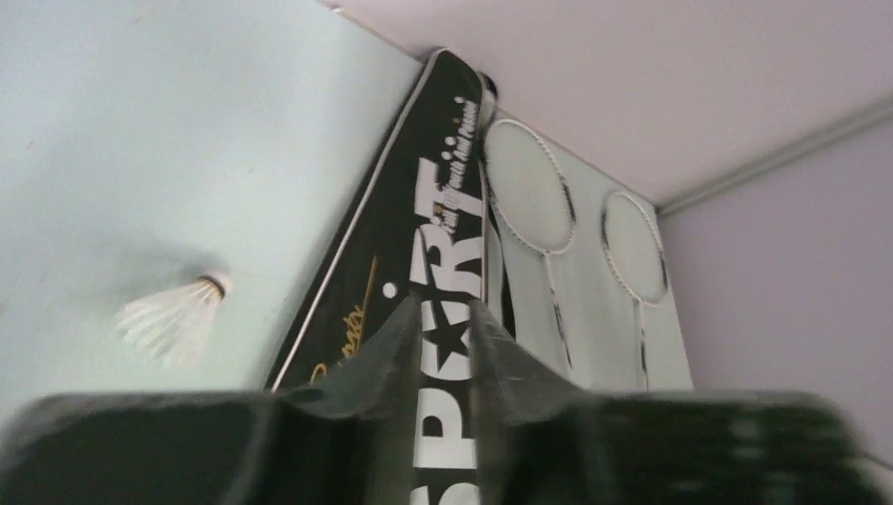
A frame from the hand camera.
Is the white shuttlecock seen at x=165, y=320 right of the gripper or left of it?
left
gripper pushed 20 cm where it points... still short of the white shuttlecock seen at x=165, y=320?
nope
